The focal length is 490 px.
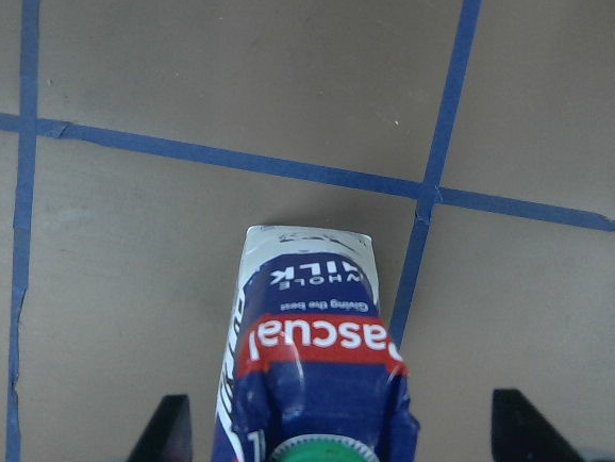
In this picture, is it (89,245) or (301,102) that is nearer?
(301,102)

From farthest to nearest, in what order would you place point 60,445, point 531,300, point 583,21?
point 60,445 > point 531,300 > point 583,21

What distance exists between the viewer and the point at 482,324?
0.312 m

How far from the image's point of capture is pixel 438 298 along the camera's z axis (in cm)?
30.8

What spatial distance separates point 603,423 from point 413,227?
7.43 inches

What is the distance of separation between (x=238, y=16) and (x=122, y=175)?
0.366ft

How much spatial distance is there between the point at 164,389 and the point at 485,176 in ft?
0.789

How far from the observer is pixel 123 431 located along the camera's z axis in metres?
0.330

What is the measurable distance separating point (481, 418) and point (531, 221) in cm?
13.4

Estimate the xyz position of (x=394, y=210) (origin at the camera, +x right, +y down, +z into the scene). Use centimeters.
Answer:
(5.1, -1.2, 29.4)

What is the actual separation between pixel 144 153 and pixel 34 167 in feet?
0.214

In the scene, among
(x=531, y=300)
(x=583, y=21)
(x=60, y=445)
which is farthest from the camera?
(x=60, y=445)

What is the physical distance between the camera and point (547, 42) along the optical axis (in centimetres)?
27.0

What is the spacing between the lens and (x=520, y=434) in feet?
0.416

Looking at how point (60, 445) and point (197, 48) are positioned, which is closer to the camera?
point (197, 48)

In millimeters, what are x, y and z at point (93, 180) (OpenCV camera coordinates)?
(-126, -30, 288)

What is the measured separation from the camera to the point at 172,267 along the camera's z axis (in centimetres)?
30.1

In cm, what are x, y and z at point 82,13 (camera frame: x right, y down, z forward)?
(-12.2, -11.8, 26.5)

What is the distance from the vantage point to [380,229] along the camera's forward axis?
296 mm

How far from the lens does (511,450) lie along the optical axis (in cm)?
13.3

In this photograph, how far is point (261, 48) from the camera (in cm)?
27.0

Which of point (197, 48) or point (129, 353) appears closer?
point (197, 48)

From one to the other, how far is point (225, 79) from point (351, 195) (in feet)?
0.320
